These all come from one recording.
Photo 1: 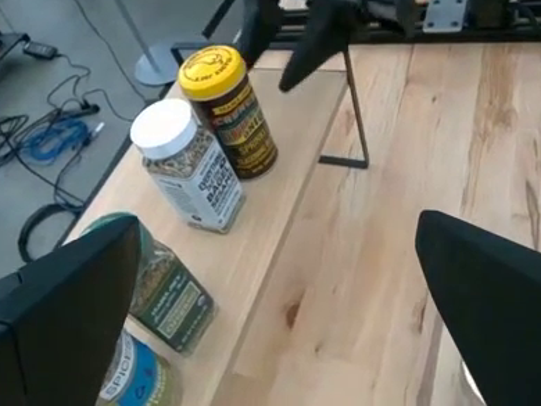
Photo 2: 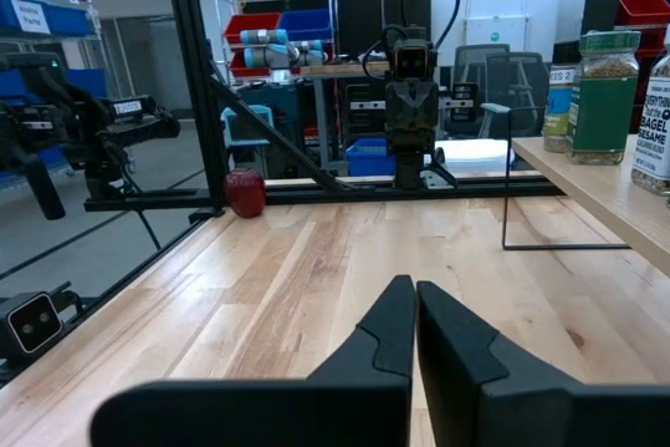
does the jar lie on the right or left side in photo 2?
right
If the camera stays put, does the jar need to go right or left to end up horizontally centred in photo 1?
right
